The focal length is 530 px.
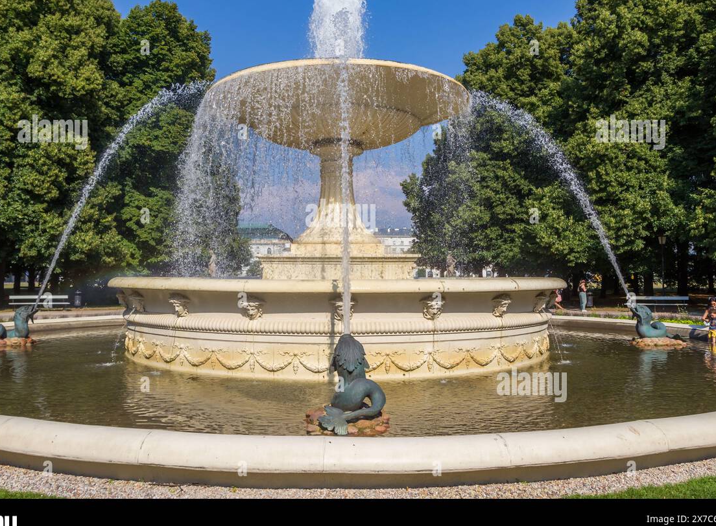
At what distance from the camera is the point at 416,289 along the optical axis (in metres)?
7.97

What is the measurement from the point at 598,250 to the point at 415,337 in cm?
1775

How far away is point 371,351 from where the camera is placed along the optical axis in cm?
822

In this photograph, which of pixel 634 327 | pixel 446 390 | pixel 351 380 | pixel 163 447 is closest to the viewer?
pixel 163 447

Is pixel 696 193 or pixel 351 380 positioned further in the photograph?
pixel 696 193

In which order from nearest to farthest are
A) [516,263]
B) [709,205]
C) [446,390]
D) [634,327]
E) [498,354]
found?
[446,390] < [498,354] < [634,327] < [709,205] < [516,263]

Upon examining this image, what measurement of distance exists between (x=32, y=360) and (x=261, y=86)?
6.72m

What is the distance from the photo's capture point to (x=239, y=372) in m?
8.41

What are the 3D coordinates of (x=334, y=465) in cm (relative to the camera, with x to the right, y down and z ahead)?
(-17, 147, 392)

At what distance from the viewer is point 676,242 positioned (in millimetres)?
26194

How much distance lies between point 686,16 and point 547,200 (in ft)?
30.7

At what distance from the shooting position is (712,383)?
7.93 m

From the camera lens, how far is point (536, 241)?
81.0ft

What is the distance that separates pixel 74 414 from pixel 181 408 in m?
1.16

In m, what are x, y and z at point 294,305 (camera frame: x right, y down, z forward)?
(-1.00, 0.66, 8.29)

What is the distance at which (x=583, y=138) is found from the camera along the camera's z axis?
23529 millimetres

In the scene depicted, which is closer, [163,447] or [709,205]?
[163,447]

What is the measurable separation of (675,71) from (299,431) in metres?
25.2

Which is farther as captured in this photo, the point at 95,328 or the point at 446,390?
the point at 95,328

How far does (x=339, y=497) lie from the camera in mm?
3933

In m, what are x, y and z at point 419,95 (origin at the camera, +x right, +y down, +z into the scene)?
(1.24, -3.42, 10.85)

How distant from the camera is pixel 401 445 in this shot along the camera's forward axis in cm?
406
